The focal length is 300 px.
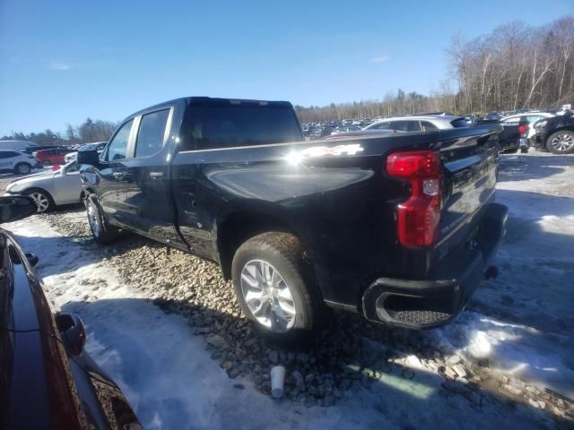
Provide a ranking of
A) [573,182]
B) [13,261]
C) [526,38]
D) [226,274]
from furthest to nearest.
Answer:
1. [526,38]
2. [573,182]
3. [226,274]
4. [13,261]

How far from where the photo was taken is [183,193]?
279 centimetres

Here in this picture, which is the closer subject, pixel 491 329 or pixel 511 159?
pixel 491 329

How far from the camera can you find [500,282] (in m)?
3.08

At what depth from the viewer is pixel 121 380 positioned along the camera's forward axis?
2225mm

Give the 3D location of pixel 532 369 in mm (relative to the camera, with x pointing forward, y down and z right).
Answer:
(2049, 1051, 1666)

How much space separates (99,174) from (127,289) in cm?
193

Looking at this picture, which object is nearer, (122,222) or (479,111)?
(122,222)

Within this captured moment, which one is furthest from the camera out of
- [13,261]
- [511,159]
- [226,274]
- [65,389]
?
[511,159]

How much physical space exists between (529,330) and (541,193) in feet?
17.2

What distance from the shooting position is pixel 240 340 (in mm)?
2555

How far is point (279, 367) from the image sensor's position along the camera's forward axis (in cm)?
216

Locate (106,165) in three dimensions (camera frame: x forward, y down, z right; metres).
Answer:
(4.19, -0.69, -2.51)

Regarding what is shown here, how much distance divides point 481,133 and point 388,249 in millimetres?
1173

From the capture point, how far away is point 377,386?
2020 millimetres

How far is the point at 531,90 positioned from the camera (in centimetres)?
3841

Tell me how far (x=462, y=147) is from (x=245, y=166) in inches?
55.9

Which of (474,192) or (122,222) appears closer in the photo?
(474,192)

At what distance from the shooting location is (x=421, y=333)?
2463mm

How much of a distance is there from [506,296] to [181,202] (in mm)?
3187

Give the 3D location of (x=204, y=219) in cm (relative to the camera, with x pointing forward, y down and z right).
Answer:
(264, 4, -72)

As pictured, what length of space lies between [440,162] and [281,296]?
1.40 m

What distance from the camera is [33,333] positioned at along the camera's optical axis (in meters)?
1.04
